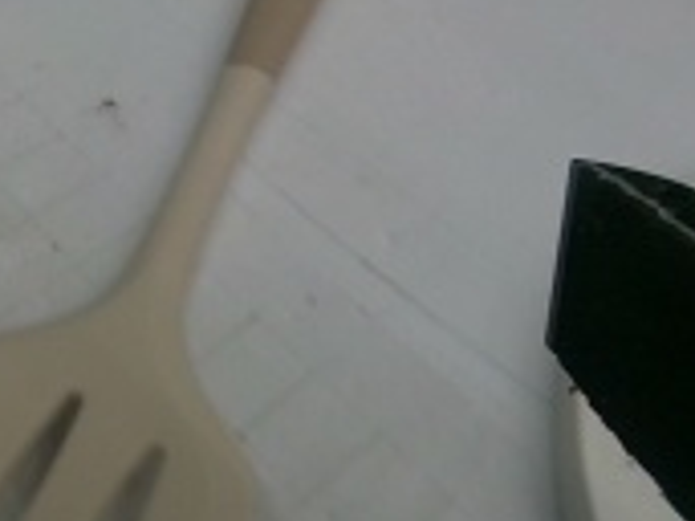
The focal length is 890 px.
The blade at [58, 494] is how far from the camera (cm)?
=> 17.8 cm
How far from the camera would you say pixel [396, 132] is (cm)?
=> 25.6 cm
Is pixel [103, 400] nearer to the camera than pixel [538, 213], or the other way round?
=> pixel [103, 400]
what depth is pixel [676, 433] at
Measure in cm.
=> 8.8 cm
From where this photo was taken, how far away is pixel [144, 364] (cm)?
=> 19.9 cm
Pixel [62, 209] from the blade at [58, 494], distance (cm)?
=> 7.6 cm
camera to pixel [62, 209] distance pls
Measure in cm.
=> 22.0 cm
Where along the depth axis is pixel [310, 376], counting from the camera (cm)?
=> 20.5 cm
